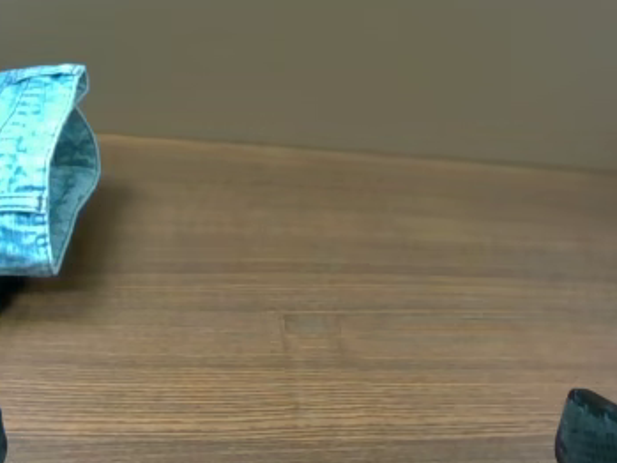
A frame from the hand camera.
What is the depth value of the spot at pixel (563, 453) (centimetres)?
9.8cm.

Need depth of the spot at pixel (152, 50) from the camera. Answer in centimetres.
54.9cm.

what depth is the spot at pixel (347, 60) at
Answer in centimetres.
58.4cm.

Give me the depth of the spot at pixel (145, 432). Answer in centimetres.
29.2cm.

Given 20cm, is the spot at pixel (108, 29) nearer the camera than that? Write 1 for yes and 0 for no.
0

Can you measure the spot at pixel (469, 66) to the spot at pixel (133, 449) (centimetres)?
50.1cm.

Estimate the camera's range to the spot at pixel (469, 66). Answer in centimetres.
60.7cm.

